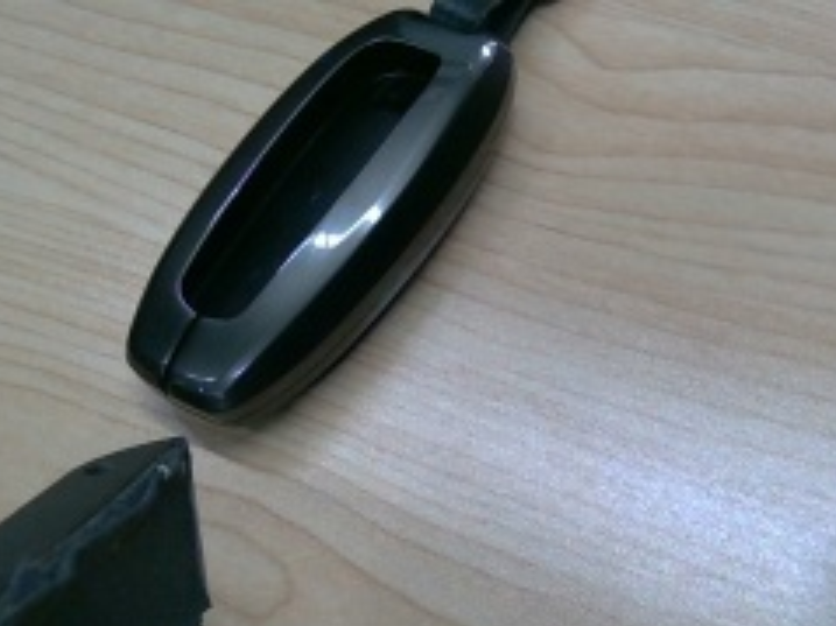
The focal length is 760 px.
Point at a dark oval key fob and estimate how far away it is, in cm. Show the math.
Pixel: (320, 218)
Endpoints: (257, 127), (421, 258)
Span in pixels = sqrt((421 - 257)^2 + (258 - 127)^2) = 210 px
Actual span ≈ 3.8 cm
Depth = focal length * actual span / span in pixels = 760 * 3.8 / 210 = 13.8 cm
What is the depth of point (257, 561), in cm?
12.1
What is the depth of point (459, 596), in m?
0.115
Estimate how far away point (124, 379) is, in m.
0.139
